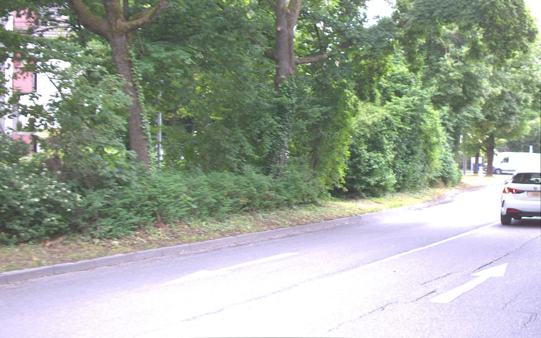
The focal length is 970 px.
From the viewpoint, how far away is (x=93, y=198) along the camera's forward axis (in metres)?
15.3

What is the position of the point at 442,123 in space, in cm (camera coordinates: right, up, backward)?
(756, 183, -4189)

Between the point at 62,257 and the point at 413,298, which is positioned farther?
the point at 62,257

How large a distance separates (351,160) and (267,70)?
5.26 metres

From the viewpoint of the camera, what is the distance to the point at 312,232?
21.3 metres

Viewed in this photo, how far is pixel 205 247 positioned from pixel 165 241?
0.93 m

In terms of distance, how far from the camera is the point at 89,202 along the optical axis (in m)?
15.2

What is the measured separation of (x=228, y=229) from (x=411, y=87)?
713 inches

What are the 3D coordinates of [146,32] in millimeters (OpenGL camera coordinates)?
(-2665, 2865, -20960)

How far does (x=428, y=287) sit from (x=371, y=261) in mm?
3129

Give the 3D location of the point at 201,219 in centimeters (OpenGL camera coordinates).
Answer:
(-130, -104, -1867)

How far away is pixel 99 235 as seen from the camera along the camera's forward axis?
15.5 meters

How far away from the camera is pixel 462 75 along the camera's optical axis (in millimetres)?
36577

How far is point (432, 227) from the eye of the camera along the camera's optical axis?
23.0 meters

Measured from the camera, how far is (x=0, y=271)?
12.2m

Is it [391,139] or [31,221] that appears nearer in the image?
[31,221]

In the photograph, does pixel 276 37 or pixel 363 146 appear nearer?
pixel 276 37

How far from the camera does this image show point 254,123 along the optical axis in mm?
24795

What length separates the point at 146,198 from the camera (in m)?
16.8

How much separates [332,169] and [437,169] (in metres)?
14.8

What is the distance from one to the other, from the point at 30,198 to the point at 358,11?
14.0m

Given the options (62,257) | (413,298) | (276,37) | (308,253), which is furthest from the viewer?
(276,37)

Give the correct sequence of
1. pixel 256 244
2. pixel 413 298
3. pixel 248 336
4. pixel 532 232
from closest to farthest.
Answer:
1. pixel 248 336
2. pixel 413 298
3. pixel 256 244
4. pixel 532 232
